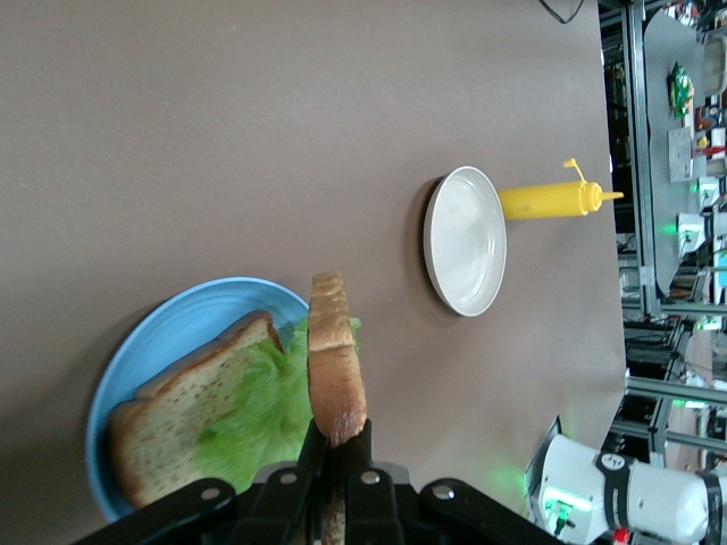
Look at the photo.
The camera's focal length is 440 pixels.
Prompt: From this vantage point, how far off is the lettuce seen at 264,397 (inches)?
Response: 13.5 inches or so.

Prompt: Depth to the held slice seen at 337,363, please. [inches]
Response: That's 5.9 inches.

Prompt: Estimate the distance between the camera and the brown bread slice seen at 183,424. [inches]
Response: Depth: 12.2 inches.

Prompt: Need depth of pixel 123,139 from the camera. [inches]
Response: Pixel 123,139 sits about 11.7 inches away.

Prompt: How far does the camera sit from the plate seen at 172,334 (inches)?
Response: 12.5 inches or so.

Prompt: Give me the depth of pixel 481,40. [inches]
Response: 26.3 inches from the camera.

